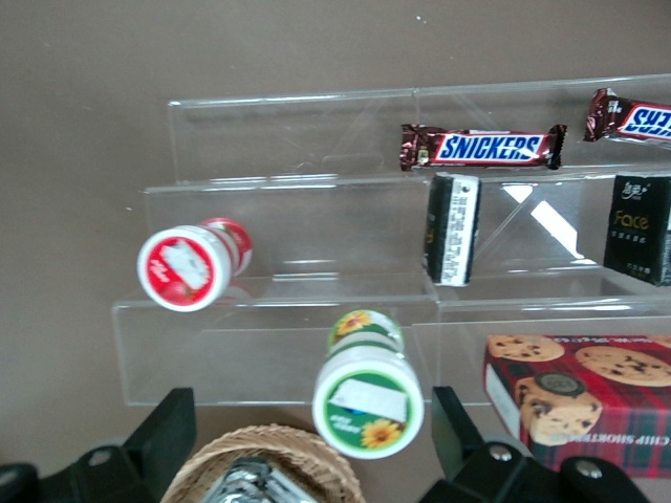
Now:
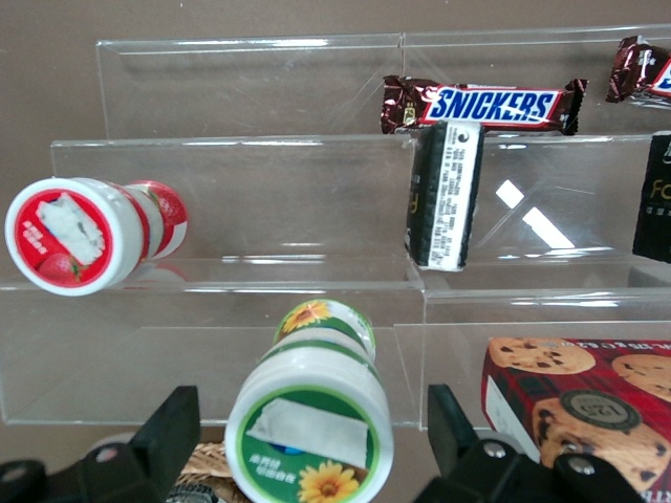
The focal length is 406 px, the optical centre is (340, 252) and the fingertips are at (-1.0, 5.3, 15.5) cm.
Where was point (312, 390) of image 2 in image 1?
[369, 373]
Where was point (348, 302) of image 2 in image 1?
[382, 310]
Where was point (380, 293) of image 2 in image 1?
[405, 304]
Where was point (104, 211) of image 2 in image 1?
[208, 251]
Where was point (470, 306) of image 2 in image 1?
[474, 312]
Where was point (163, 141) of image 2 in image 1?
[225, 182]
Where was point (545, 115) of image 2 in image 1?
[534, 154]
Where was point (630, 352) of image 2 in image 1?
[591, 345]
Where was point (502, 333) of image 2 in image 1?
[498, 331]
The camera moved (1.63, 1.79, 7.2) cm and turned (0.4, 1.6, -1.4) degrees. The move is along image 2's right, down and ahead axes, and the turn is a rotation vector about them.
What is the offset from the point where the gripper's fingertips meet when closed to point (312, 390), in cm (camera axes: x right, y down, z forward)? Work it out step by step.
Match in image 1: (369, 373)
Lens distortion: small
With the camera's turn undone = (369, 373) rotated by (-0.4, -1.6, 1.4) degrees = (355, 376)
Parallax in x = 355 - 312 = 43 px
Pixels from centre = 355 - 340 = 15 px
Depth = (focal length * move right - pixels from centre * move ahead) / parallax = (406 * 1.63 - 15 * 7.2) / 43 = (661.78 - 108) / 43 = 553.78 / 43 = 12.9 cm
Right of the camera = (x - centre x) * depth / focal length = (312 - 340) * 12.9 / 406 = -0.9 cm
Down from the camera = (y - centre y) * depth / focal length = (390 - 252) * 12.9 / 406 = 4.4 cm
Offset = (right, down, depth) - fingertips = (-0.9, 4.4, 12.9) - (-1.0, 5.3, 15.5) = (0.1, -0.9, -2.6) cm
Between the fingers? maybe
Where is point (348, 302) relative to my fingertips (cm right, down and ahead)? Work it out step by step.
Match in image 1: (382, 310)
Lens distortion: small
With the camera's turn undone = (382, 310) rotated by (-0.4, -1.6, 1.4) degrees = (369, 314)
Parallax in x = 369 - 348 = 21 px
Pixels from centre = 369 - 340 = 29 px
Depth = (focal length * move right - pixels from centre * move ahead) / parallax = (406 * 1.63 - 29 * 7.2) / 21 = (661.78 - 208.8) / 21 = 452.98 / 21 = 21.6 cm
Right of the camera = (x - centre x) * depth / focal length = (348 - 340) * 21.6 / 406 = 0.4 cm
Down from the camera = (y - centre y) * depth / focal length = (302 - 252) * 21.6 / 406 = 2.7 cm
Offset = (right, down, depth) - fingertips = (0.4, 2.7, 21.6) - (-1.0, 5.3, 15.5) = (1.4, -2.6, 6.1) cm
Between the fingers? no
